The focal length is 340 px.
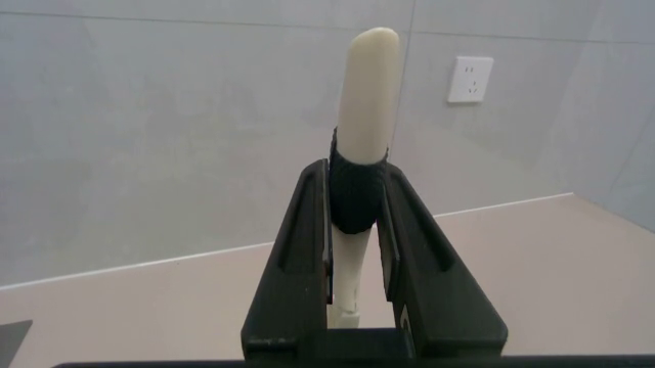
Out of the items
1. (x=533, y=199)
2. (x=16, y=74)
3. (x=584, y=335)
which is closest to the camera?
(x=16, y=74)

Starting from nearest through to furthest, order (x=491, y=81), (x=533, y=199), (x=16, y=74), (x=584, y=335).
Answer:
(x=16, y=74), (x=584, y=335), (x=491, y=81), (x=533, y=199)

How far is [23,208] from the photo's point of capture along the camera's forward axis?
0.449 m

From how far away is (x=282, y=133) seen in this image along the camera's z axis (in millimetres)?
536

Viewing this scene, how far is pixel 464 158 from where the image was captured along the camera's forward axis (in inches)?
27.95

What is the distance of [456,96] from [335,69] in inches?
9.79

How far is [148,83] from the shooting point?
43.4cm

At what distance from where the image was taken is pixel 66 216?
18.65 inches

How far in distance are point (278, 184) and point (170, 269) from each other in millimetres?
219

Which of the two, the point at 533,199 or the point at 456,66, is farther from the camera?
the point at 533,199

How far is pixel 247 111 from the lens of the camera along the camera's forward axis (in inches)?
19.60

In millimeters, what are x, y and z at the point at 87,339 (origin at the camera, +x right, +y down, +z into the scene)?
(-293, 183, 405)

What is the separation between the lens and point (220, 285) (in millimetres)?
507

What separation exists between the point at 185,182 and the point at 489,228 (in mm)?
631

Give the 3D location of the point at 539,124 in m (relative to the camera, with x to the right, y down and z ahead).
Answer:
(0.484, -0.151, 0.745)

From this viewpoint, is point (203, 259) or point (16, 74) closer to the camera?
point (16, 74)

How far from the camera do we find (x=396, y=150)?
63.4 centimetres

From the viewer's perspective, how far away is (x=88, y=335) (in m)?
0.410

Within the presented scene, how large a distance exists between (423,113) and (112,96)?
0.494m

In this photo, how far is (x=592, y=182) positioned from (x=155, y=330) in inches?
44.91

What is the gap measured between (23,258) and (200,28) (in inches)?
16.34

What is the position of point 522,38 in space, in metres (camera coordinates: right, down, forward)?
(0.366, -0.285, 0.611)

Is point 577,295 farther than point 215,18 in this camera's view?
Yes
